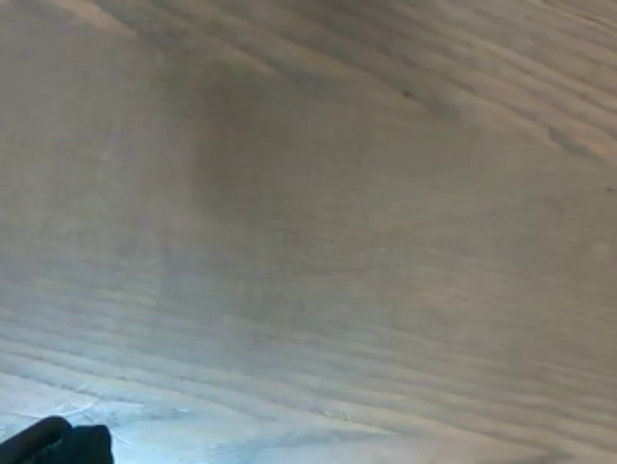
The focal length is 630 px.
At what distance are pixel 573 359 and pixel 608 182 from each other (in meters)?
0.112

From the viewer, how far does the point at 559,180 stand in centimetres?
37.2

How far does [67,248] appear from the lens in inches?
12.71

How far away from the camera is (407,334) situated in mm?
348

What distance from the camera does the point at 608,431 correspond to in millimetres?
365

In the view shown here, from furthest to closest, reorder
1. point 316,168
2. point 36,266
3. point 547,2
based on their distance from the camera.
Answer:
point 547,2, point 316,168, point 36,266

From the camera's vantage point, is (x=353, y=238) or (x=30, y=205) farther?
(x=353, y=238)

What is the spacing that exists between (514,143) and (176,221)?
200 millimetres

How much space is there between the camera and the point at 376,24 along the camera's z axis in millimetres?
359

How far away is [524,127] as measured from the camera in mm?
371

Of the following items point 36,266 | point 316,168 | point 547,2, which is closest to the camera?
point 36,266

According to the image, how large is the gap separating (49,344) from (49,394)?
24 mm

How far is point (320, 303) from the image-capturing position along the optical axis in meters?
0.342

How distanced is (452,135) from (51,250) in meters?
0.221

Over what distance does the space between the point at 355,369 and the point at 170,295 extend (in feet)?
0.342

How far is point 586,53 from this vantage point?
38.2cm

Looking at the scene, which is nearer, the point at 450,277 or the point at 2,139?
the point at 2,139

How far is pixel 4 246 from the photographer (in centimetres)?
31.8

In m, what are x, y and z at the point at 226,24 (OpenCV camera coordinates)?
(-0.043, -0.111, 0.345)

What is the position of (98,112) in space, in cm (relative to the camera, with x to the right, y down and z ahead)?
(-10.4, -6.0, 33.0)

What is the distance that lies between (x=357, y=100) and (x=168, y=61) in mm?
102

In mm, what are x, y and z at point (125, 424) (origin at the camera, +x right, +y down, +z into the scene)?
(-88, 94, 321)

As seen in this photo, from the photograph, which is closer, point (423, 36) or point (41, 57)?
point (41, 57)
